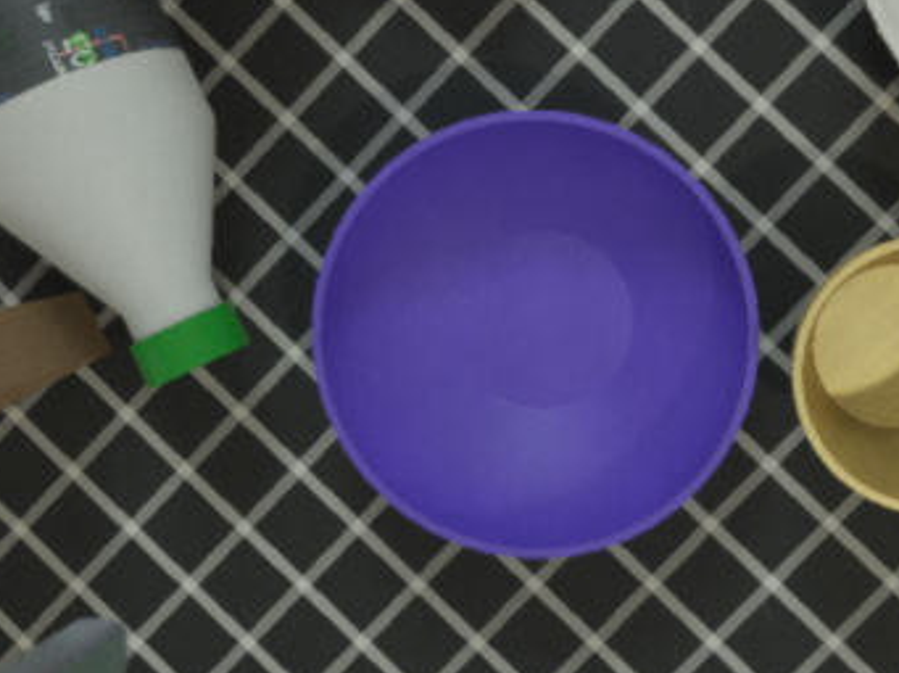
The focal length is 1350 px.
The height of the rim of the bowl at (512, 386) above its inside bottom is 3.7 cm.
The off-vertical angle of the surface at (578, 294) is 90 degrees.
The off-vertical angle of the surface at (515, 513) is 33 degrees.
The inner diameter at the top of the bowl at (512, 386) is 11.7 cm.
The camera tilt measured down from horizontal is 79 degrees.
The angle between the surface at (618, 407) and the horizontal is 29 degrees.
